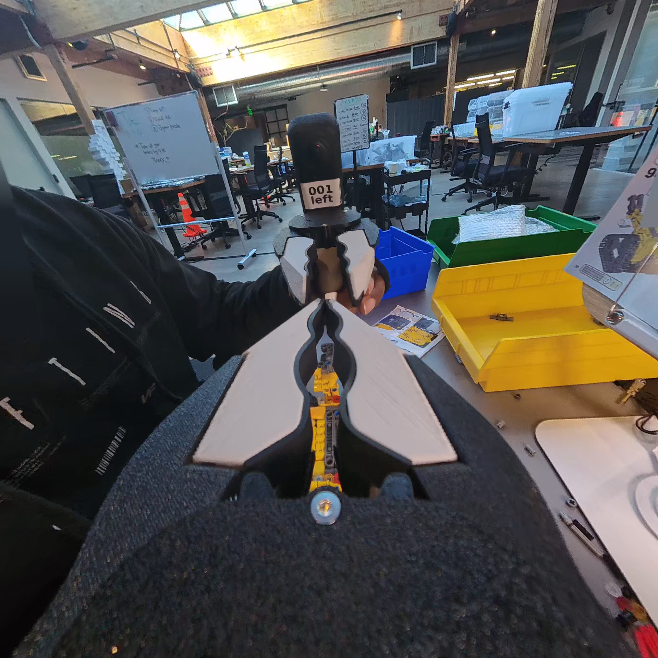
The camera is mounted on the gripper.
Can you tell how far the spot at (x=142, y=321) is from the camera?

33.4 centimetres.

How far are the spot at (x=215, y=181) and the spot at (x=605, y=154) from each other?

631.6 centimetres.

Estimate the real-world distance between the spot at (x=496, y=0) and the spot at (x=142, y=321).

817.2 centimetres.

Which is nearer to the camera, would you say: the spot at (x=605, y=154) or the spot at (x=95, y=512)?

The spot at (x=95, y=512).

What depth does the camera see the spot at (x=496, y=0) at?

496.7 centimetres.

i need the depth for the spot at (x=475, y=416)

7.4 centimetres.

